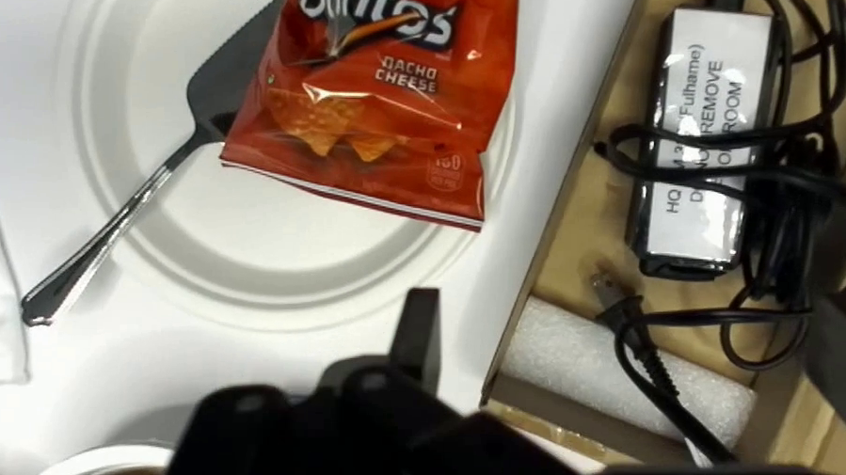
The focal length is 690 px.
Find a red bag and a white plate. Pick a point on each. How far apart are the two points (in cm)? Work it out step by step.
Red bag: pixel (369, 113), depth ≈ 30.0 cm
White plate: pixel (277, 259), depth ≈ 34.9 cm
Gap in the image plane ≈ 8.6 cm
Depth gap = 34.9 - 30.0 = 4.9 cm
Straight-line distance = sqrt(gap in the image plane^2 + depth gap^2) = sqrt(8.6^2 + 4.9^2) = 9.9 cm
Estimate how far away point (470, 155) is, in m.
0.311
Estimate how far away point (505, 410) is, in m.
0.302
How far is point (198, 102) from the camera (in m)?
0.348
